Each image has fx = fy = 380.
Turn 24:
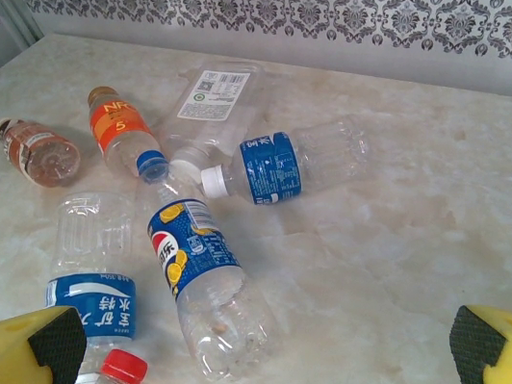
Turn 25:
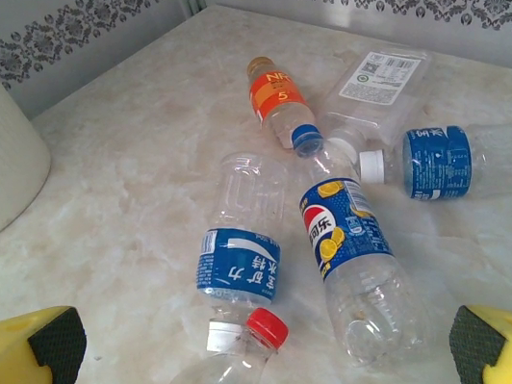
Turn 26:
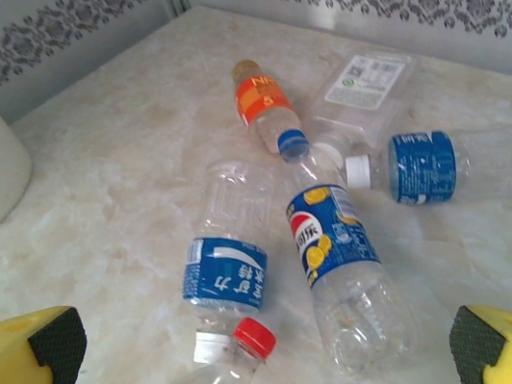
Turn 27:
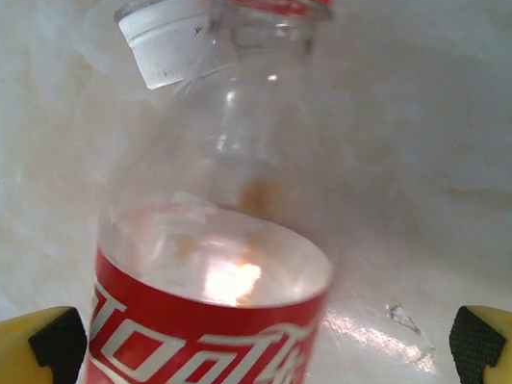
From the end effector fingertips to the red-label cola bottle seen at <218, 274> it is 0.021m.
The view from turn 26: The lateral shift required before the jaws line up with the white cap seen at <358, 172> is 0.082m to the right.
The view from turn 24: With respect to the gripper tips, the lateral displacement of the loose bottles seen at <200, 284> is 0.047m to the left.
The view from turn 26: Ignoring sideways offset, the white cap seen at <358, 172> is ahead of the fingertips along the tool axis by 0.240m.
